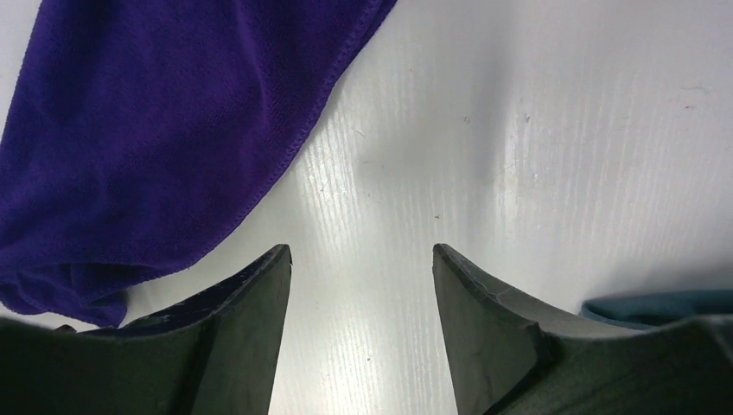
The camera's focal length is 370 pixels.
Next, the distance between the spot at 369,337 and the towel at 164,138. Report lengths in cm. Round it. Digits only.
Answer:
16
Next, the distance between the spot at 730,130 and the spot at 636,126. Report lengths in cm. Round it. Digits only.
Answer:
3
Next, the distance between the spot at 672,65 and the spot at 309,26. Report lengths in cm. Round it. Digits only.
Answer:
15
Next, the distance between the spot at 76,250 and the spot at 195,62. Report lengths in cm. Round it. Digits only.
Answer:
14
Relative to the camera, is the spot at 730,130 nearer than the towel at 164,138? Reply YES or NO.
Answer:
YES.
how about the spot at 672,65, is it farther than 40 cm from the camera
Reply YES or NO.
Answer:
NO.
